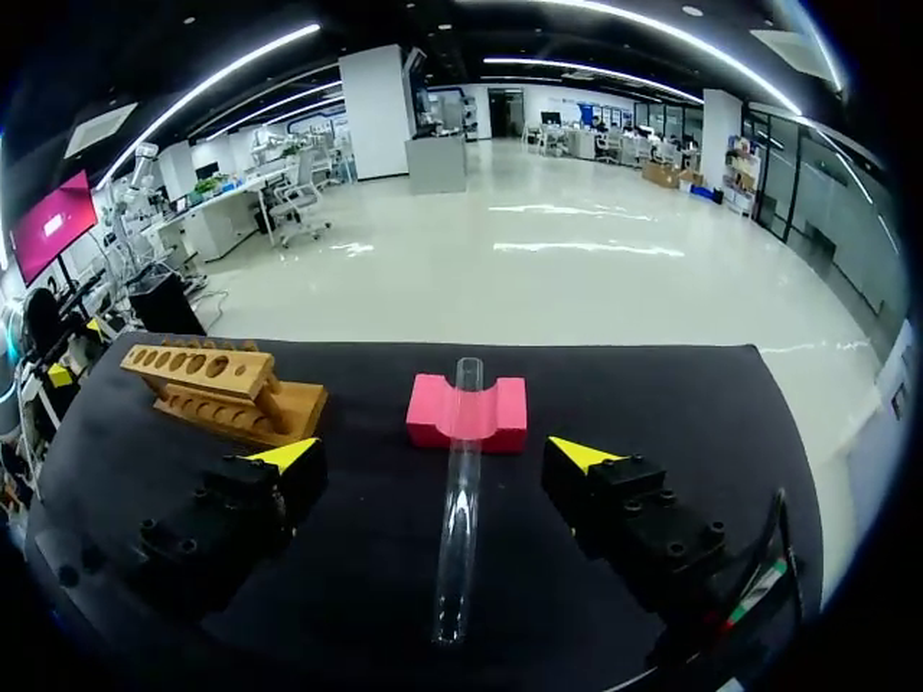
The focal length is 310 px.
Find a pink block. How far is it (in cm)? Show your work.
Position in the image: (492, 414)
Edges: (408, 410), (525, 416)
Apparent size = √((525 - 408)² + (416 - 410)²) = 117 px
Physical size ≈ 7.7 cm
Distance from the camera = focal length × physical size / apparent size = 310 × 7.7 / 117 = 20.4 cm
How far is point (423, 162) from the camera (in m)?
3.205
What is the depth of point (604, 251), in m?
2.142
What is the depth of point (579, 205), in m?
2.954
